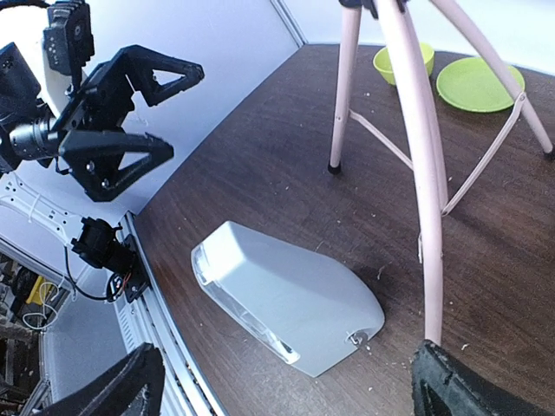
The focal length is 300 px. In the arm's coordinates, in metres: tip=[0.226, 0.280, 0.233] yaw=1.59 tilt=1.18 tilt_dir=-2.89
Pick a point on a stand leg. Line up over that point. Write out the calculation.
Stand leg: at (351, 15)
Where the gripper would land: (393, 387)
Gap right in the picture ~ 0.069 m (measured parallel to the ground, though from here the point appears left of the landing spot)
Gap up in the picture ~ 0.180 m
Picture right, in the arm's axes = (cos(yaw), sin(yaw)) = (cos(1.59), sin(1.59)) = (-0.019, 1.000)
Picture up, in the arm's axes = (-sin(yaw), cos(yaw)) = (-1.000, -0.019)
Move = gap right * picture right + gap up * picture up = 0.069 * (-0.019, 1.000) + 0.180 * (-1.000, -0.019) = (-0.181, 0.066) m
Target = tip + move = (0.226, 0.280) + (-0.181, 0.066) = (0.045, 0.346) m
Distance to move = sqrt((-0.181)**2 + 0.066**2) = 0.193 m
Lined up to begin with (within 0.02 m)? 0.193 >= 0.02, so no
